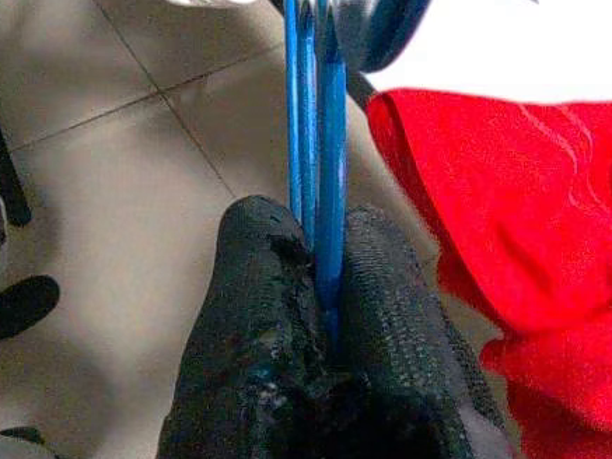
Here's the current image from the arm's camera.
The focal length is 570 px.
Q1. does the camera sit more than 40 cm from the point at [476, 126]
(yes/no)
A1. No.

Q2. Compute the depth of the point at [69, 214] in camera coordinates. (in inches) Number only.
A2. 33.3

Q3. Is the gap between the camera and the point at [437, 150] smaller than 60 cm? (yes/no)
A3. Yes.

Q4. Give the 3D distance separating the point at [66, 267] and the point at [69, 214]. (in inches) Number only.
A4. 3.4

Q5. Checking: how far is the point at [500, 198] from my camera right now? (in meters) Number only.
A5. 0.247

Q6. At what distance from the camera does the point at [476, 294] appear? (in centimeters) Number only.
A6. 24.9

